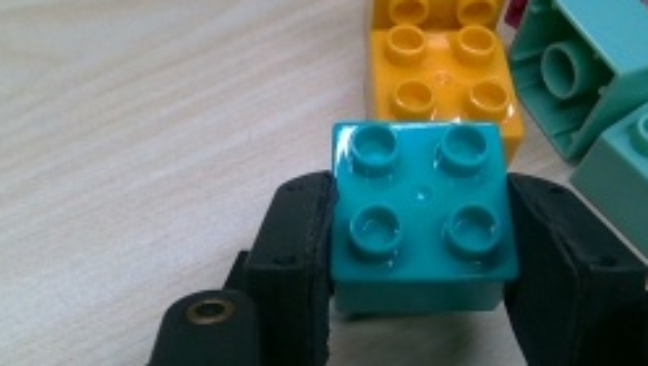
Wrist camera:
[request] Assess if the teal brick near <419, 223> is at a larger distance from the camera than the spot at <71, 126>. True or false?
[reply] False
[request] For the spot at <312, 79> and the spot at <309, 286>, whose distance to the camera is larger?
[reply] The spot at <312, 79>
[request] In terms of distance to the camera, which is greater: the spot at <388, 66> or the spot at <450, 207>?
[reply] The spot at <388, 66>
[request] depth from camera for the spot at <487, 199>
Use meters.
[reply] About 0.091 m
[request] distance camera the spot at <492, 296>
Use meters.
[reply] About 0.088 m
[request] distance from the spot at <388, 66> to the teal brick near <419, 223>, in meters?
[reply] About 0.050 m
